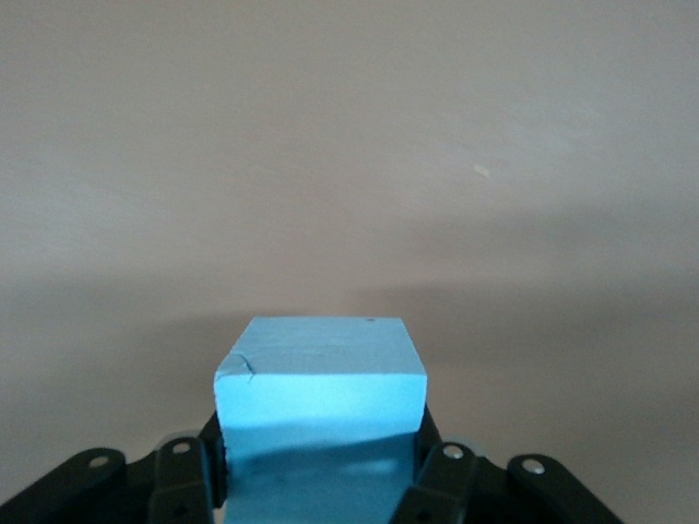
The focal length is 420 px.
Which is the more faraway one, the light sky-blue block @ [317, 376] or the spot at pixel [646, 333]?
The spot at pixel [646, 333].
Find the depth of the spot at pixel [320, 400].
Around 12.1 centimetres.
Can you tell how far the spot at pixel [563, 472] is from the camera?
Around 10.6 centimetres.
